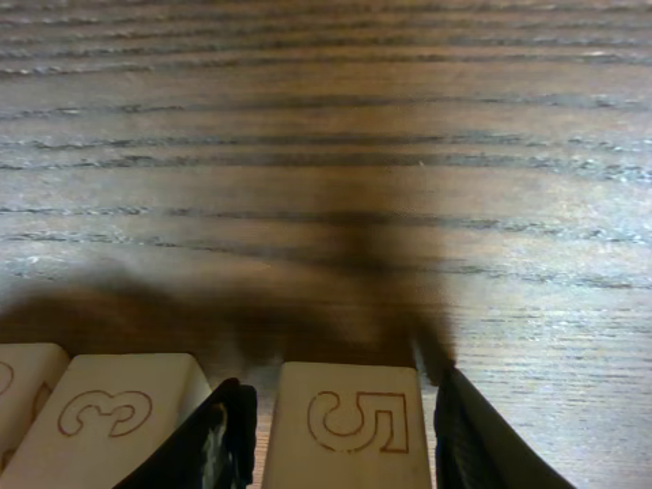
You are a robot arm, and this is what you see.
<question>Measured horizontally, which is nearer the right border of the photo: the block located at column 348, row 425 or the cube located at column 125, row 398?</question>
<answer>The block</answer>
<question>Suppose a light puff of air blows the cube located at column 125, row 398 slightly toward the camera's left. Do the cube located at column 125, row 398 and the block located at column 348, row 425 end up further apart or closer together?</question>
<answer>Further apart</answer>
